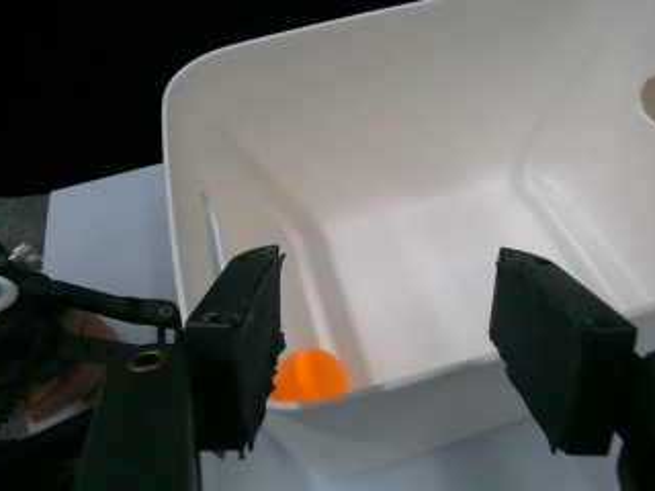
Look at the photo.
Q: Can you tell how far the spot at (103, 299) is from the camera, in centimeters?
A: 19.5
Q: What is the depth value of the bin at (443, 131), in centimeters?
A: 29.5
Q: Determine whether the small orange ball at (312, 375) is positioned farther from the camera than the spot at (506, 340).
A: Yes.
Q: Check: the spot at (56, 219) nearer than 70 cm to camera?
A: Yes.
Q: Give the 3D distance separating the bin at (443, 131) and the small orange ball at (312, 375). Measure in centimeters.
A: 17.8
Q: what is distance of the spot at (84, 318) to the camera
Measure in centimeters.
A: 21.0
